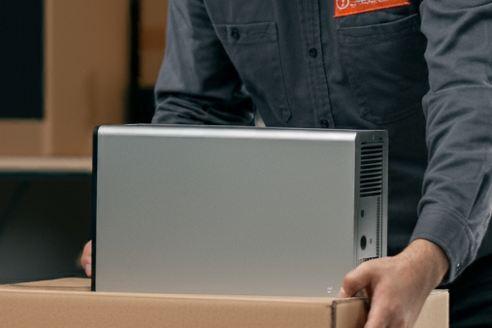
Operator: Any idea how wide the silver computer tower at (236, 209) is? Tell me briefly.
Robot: Width-wise, the silver computer tower at (236, 209) comes in at 0.17 m.
